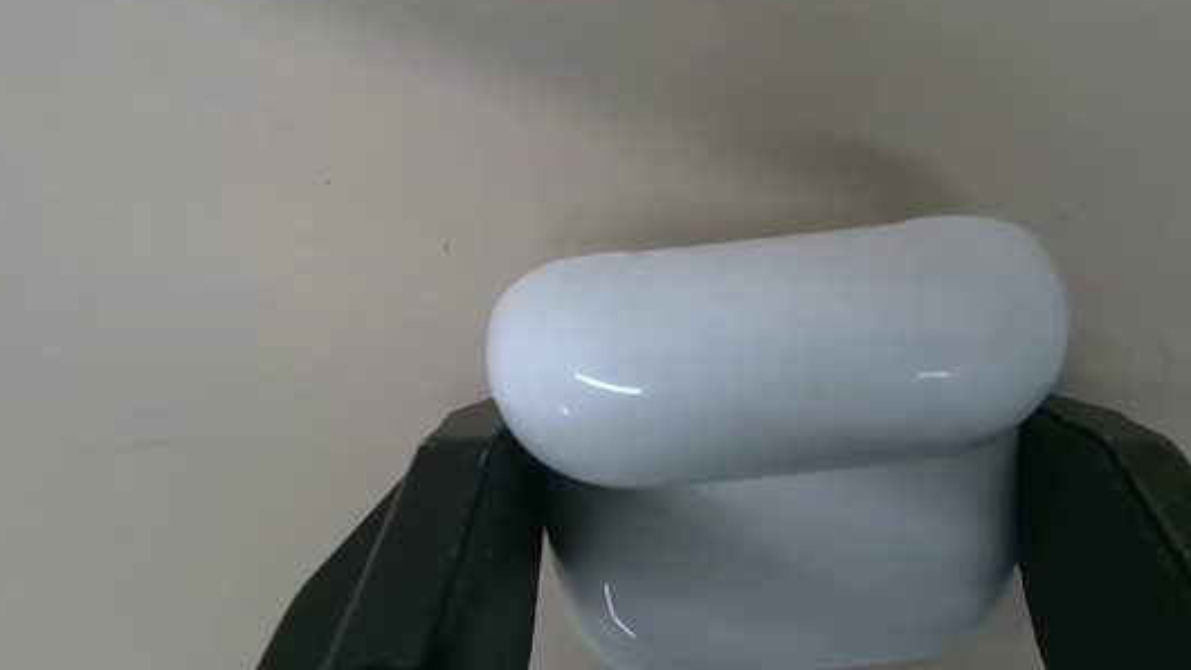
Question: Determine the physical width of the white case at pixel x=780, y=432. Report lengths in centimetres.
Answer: 4.5 cm.

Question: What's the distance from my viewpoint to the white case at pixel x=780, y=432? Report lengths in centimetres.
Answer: 7.7 cm.

